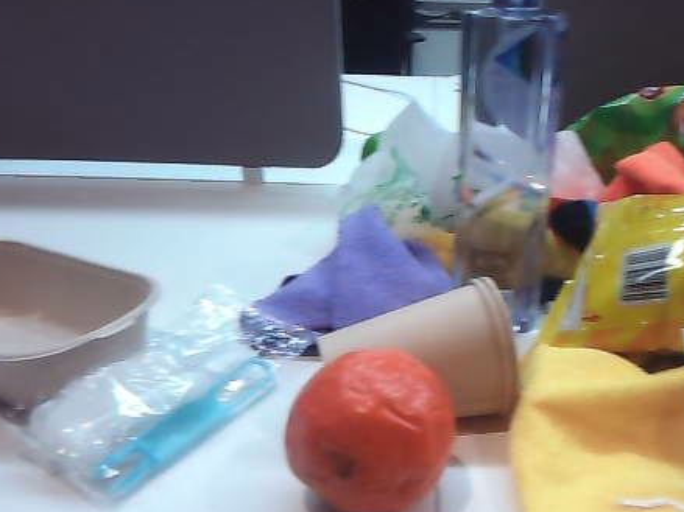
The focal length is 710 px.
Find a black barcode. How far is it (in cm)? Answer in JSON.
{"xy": [644, 266], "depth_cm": 40.7}
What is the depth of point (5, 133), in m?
0.745
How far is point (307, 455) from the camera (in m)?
0.321
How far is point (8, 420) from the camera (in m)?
0.401
